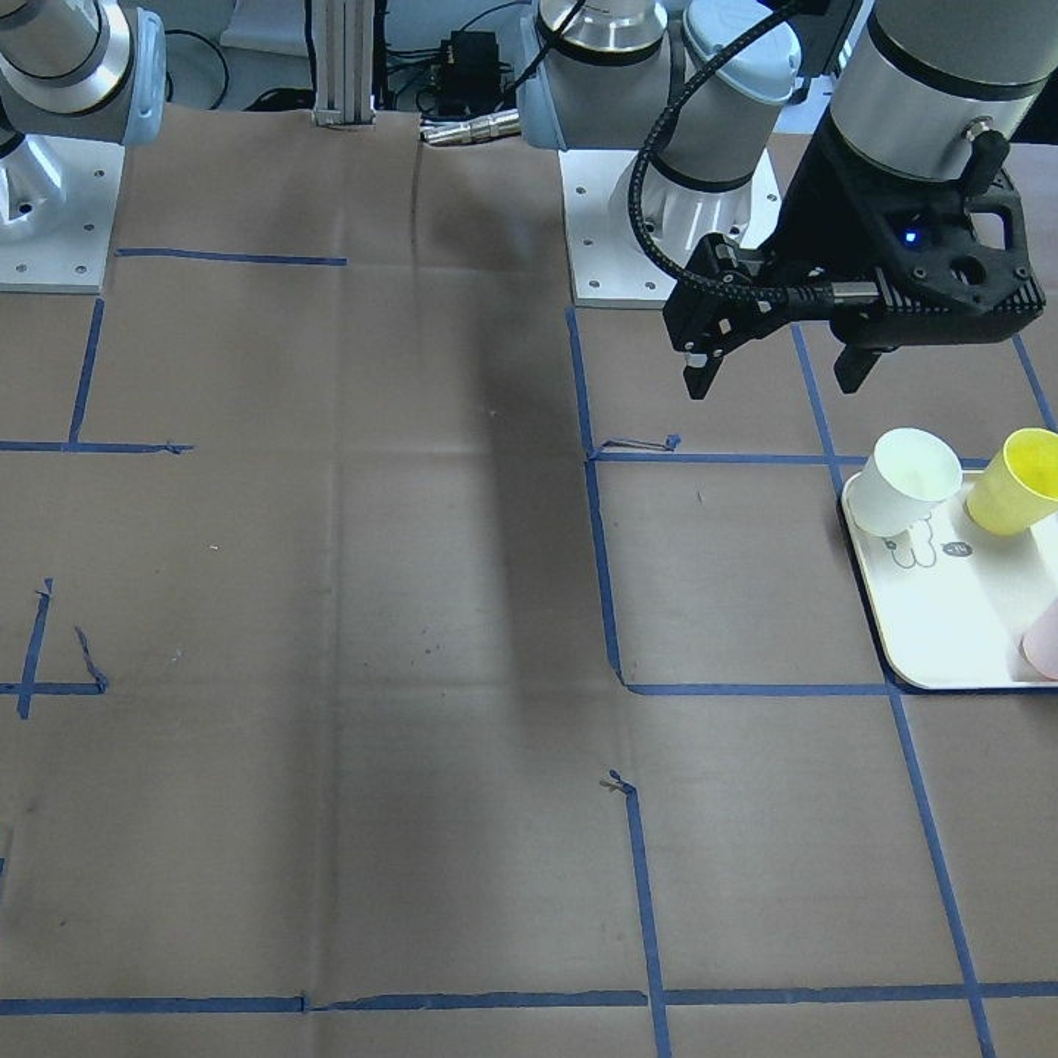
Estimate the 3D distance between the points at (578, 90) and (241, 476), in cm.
46.6
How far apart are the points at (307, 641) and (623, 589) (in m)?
0.28
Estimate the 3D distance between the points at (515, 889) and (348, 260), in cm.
66.3
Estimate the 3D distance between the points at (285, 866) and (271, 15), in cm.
213.8
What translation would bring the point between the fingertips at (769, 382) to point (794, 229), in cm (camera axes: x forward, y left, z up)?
-11.1, 2.6, 5.6
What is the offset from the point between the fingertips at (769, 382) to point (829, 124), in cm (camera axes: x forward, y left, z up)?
-14.7, 2.4, 9.1
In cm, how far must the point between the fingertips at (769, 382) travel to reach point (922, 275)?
18.2
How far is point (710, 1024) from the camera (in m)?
0.74
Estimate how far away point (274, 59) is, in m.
2.29
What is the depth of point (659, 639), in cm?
89.0
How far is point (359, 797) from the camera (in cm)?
80.7
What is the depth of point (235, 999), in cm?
73.4
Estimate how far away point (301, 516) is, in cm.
93.6
